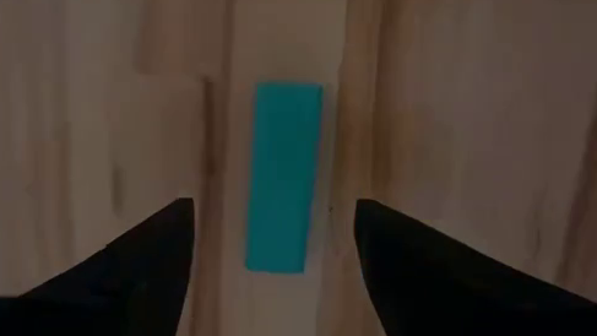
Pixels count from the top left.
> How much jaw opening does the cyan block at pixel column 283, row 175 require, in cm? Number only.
2.5
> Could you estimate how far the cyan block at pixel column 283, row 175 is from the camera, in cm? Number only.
15.7
